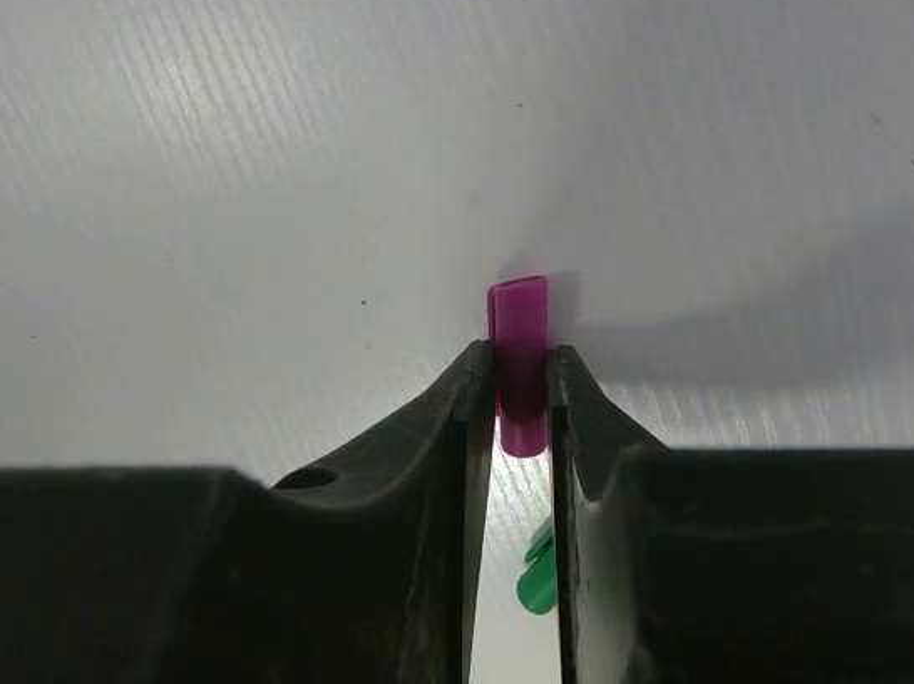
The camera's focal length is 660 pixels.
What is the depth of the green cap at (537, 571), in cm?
16.0
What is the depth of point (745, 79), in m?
0.127
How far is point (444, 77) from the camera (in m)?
0.136
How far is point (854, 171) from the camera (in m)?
0.129
